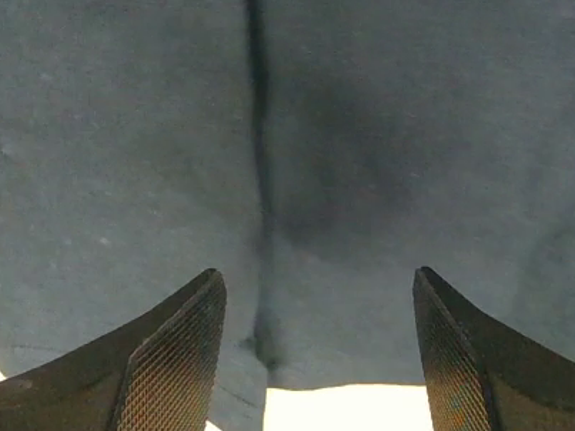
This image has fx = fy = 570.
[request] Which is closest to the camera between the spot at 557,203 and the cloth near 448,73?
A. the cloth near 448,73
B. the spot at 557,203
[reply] A.
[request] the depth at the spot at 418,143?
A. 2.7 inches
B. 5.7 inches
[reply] B.
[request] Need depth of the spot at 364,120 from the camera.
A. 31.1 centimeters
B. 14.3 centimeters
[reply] B.
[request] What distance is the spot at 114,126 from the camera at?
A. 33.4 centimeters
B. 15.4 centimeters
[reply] B.
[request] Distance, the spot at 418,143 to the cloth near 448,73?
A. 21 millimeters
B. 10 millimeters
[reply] A.
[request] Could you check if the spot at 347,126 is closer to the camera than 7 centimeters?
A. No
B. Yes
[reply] A.
